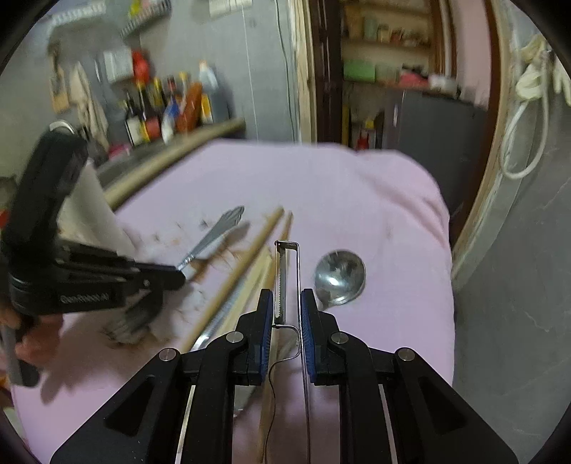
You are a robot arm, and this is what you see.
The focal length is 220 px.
[request] Report the depth value at the surface at column 221, row 140.
[reply] 670 millimeters
[request] Report the depth value at the surface at column 301, row 150.
[reply] 380 millimeters
[request] Report the depth value at the surface at column 409, row 129.
[reply] 812 millimeters
[request] Report the depth value at the surface at column 325, row 373.
[reply] 65 millimeters
[request] Report the depth value at the surface at column 122, row 382.
[reply] 112 millimeters
[request] Report the depth value at the surface at column 333, row 291.
[reply] 163 millimeters
